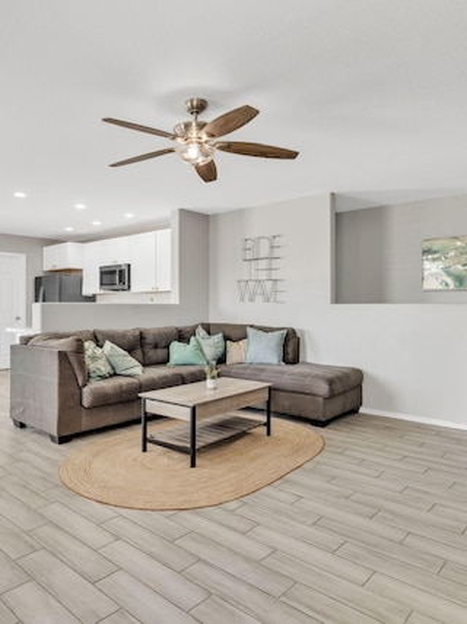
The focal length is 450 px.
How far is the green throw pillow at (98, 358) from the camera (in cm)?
434.0
